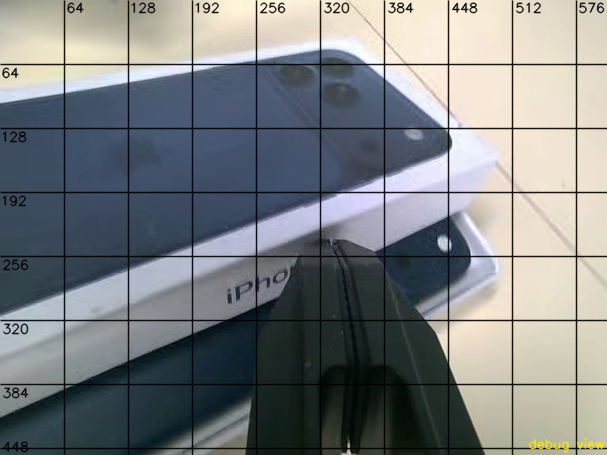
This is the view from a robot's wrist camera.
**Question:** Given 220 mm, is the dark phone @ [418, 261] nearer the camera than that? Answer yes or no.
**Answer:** Yes

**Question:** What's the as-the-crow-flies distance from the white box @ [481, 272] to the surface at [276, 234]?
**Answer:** 96 mm

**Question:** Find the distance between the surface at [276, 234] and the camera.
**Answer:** 94 mm

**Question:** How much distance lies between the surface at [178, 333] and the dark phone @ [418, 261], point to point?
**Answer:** 82 mm

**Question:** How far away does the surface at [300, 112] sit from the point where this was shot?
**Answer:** 132 mm

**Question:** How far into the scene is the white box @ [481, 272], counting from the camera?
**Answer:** 147 mm

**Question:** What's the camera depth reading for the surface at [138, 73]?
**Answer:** 138 mm

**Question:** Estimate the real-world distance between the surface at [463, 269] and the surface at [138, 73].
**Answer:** 140 mm

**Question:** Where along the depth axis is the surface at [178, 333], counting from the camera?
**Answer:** 97 mm

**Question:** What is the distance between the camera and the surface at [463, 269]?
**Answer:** 137 mm

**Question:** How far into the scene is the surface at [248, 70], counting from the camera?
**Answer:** 149 mm

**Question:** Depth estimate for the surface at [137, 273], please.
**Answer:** 85 mm

